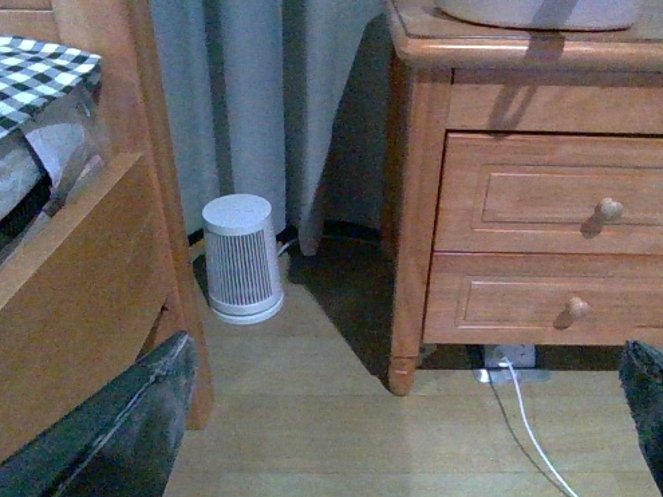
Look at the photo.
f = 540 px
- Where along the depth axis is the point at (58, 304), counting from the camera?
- approximately 369 millimeters
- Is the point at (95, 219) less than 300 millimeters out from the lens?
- no
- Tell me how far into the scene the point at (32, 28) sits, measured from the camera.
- approximately 456 millimeters
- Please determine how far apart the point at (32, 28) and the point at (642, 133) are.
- approximately 582 millimeters
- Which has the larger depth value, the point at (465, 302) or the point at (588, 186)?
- the point at (465, 302)
